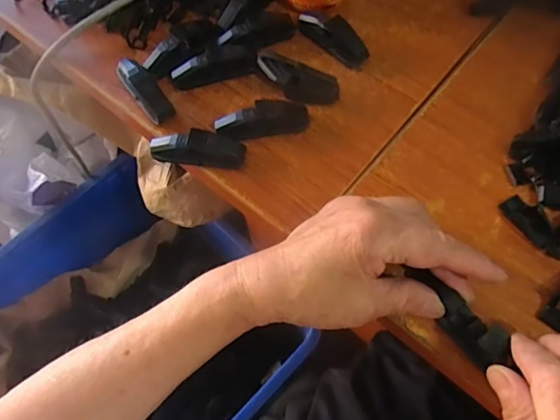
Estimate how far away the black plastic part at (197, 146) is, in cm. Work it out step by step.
Edge pixels: (149, 142), (245, 152)
Real size ≈ 7.5 cm
Apparent size = sqrt((245 - 149)^2 + (152 - 142)^2) = 97 px
Focal length ≈ 460 px
Depth = focal length * real size / apparent size = 460 * 7.5 / 97 = 35.6 cm
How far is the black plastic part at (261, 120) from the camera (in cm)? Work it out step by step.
Edge pixels: (213, 126), (308, 113)
Real size ≈ 7.6 cm
Apparent size = sqrt((308 - 213)^2 + (126 - 113)^2) = 96 px
Depth = focal length * real size / apparent size = 460 * 7.6 / 96 = 36.4 cm
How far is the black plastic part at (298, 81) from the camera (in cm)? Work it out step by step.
Edge pixels: (256, 62), (339, 94)
Real size ≈ 7.4 cm
Apparent size = sqrt((339 - 256)^2 + (94 - 62)^2) = 89 px
Depth = focal length * real size / apparent size = 460 * 7.4 / 89 = 38.2 cm
